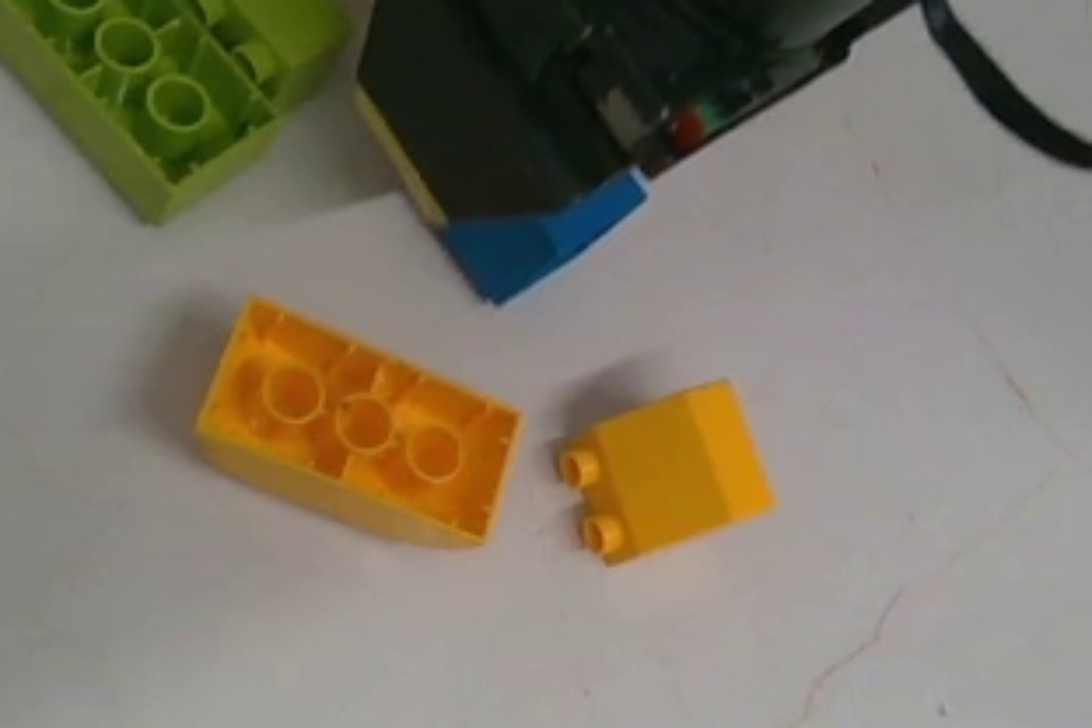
Q1. Would a person facing the camera need to reach to their right to get the green lego @ column 148, row 12?
A1. yes

Q2. Is pulling the green lego @ column 148, row 12 to the right in the photo a way to move it away from the yellow brick @ column 670, row 470?
A2. no

